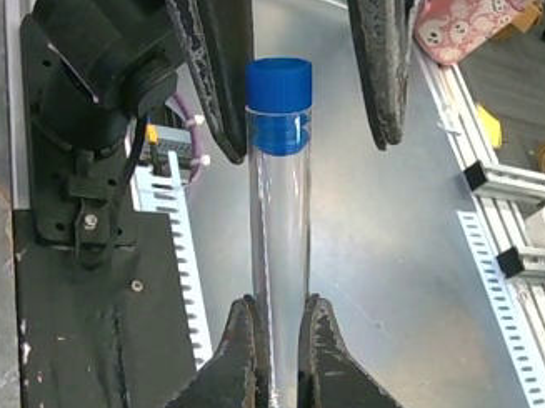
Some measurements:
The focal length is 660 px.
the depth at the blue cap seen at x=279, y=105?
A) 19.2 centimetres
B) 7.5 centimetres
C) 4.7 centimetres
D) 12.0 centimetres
D
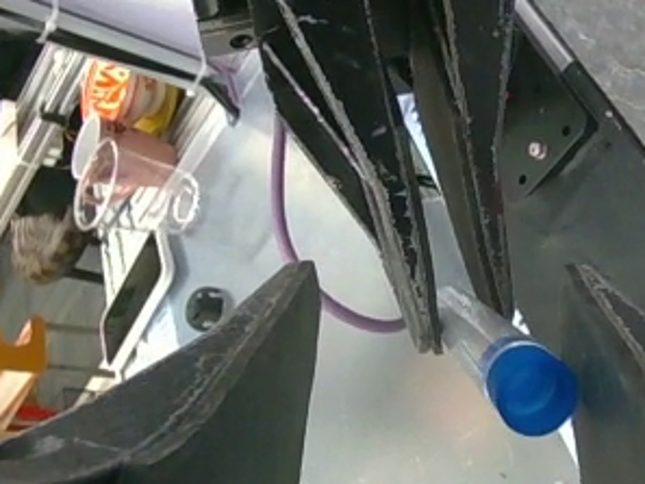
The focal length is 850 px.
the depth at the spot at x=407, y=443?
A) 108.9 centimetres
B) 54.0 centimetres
B
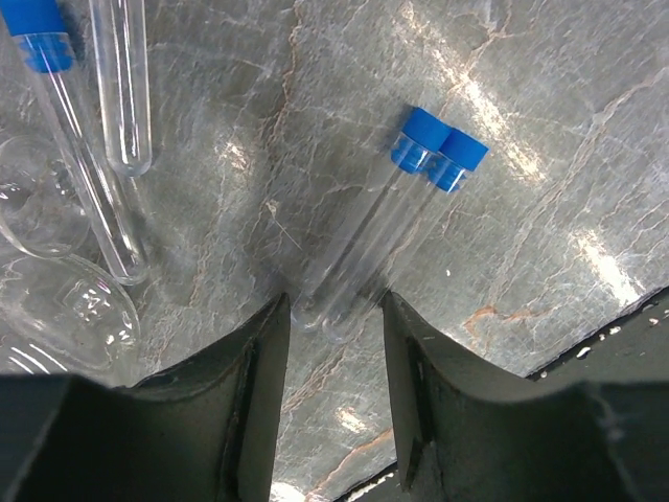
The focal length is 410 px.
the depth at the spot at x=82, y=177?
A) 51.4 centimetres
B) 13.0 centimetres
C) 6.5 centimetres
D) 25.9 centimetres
B
